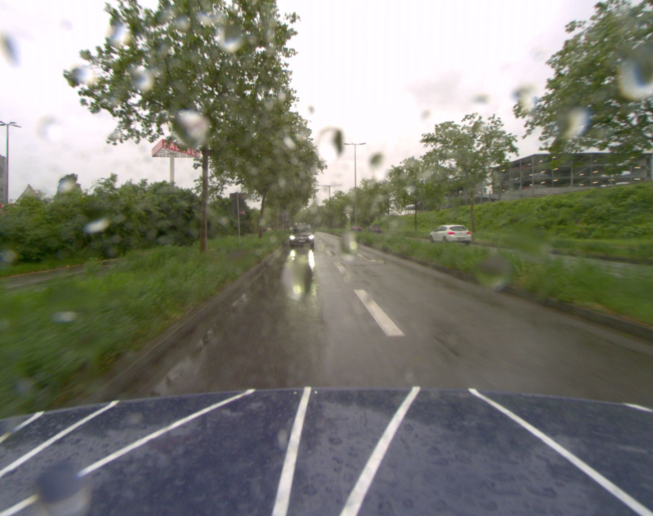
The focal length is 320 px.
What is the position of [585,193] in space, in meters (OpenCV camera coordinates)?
(29.36, -7.49, 37.84)

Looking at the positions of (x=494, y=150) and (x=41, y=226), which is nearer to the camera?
(x=41, y=226)

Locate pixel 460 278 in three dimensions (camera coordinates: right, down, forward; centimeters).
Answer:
(369, 54, 930)

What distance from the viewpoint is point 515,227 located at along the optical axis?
141 ft

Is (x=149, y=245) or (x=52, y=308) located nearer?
(x=52, y=308)

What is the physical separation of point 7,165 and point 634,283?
45422 mm

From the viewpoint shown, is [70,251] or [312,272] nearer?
[312,272]

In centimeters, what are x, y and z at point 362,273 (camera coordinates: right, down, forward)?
(117, 47, 1090)

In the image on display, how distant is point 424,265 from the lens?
11945 mm

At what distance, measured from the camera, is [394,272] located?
1084 cm

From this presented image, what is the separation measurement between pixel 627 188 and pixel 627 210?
3.83m

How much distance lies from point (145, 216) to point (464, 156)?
23.8 meters

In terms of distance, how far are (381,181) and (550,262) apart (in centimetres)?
5175

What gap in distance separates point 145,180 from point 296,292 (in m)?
21.5

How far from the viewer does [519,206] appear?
47122 millimetres

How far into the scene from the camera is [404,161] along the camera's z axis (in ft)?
143

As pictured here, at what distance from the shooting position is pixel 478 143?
29009mm

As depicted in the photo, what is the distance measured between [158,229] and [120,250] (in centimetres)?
693

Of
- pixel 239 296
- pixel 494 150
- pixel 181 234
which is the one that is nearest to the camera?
pixel 239 296

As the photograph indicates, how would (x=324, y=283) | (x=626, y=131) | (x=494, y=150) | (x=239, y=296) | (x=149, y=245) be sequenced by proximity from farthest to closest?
(x=494, y=150) > (x=149, y=245) > (x=626, y=131) > (x=324, y=283) > (x=239, y=296)

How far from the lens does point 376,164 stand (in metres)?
57.9

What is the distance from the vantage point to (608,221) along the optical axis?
3102cm

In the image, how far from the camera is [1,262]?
1113 centimetres
